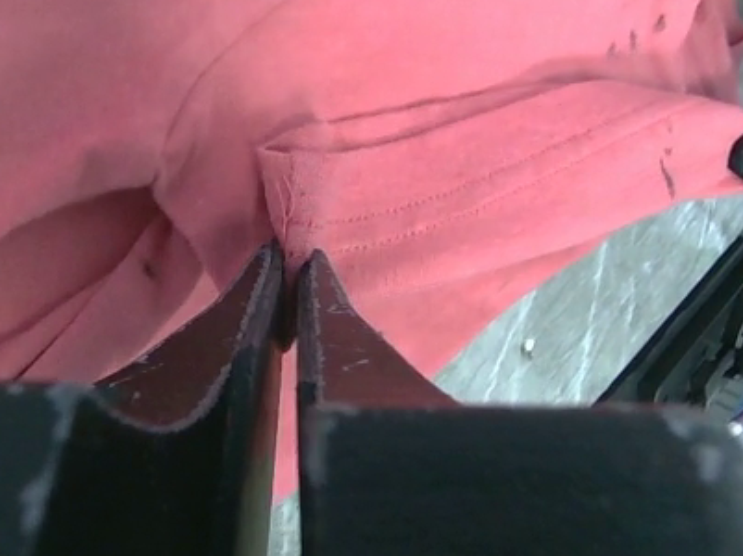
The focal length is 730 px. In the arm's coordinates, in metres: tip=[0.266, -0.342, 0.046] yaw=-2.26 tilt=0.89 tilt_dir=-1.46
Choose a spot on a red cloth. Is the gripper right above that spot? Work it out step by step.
Red cloth: pixel (104, 6)
Where the gripper would land: (248, 240)
Error right in the picture ≈ -0.025 m
Error up in the picture ≈ 0.051 m
Picture right, in the arm's axes = (cos(yaw), sin(yaw)) = (cos(-2.26), sin(-2.26)) = (-0.636, -0.772)
Picture up, in the arm's axes = (-sin(yaw), cos(yaw)) = (0.772, -0.636)
Move = error right × picture right + error up × picture up = -0.025 × (-0.636, -0.772) + 0.051 × (0.772, -0.636) = (0.055, -0.013) m
Goal = tip + move = (0.266, -0.342) + (0.055, -0.013) = (0.321, -0.355) m
Length of the move = √(0.055² + (-0.013)²) = 0.057 m
Lined up (within 0.02 m)? 0.057 ≥ 0.02, so no
